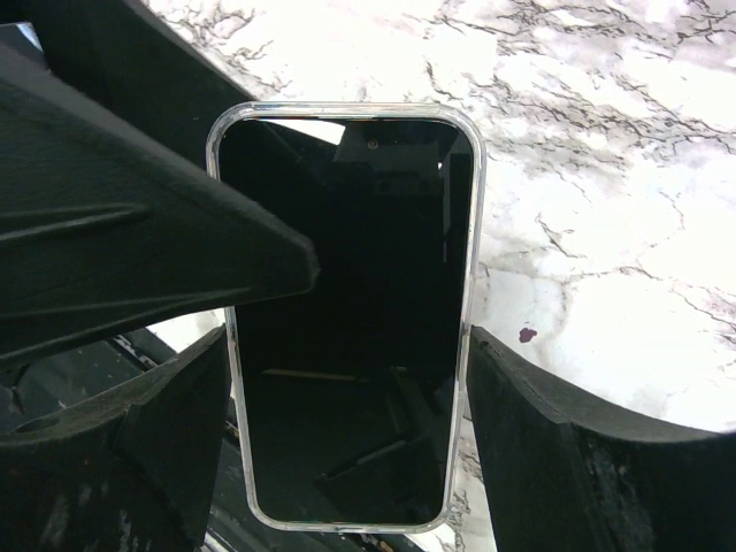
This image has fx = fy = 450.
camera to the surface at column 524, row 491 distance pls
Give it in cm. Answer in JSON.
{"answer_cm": 8.9}

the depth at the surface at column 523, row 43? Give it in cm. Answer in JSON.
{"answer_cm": 24.8}

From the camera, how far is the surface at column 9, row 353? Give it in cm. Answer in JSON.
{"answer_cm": 8.2}

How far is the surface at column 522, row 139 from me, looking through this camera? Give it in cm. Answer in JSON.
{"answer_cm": 24.8}

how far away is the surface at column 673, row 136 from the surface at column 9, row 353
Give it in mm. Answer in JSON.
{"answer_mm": 277}

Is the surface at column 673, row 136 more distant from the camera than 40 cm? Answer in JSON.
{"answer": false}

